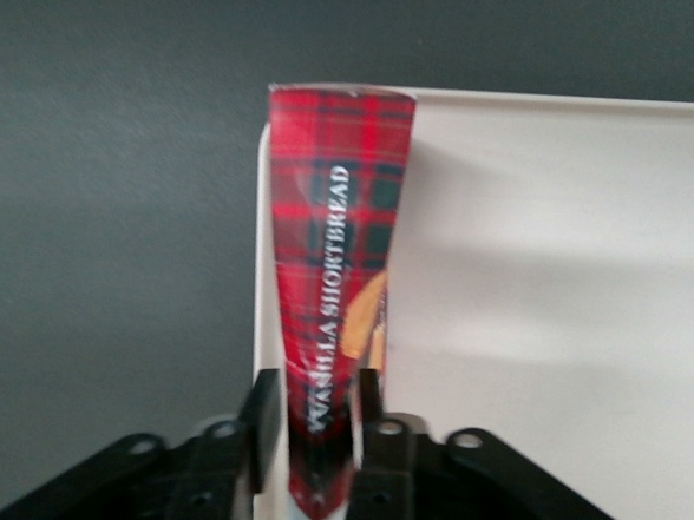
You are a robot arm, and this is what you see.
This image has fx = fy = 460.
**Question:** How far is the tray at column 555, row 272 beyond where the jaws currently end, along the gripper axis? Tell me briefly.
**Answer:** About 76 mm along the axis.

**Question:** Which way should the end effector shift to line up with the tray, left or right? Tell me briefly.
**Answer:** Right, judging by the image.

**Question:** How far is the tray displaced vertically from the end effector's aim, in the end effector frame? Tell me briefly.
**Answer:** About 25 mm up.

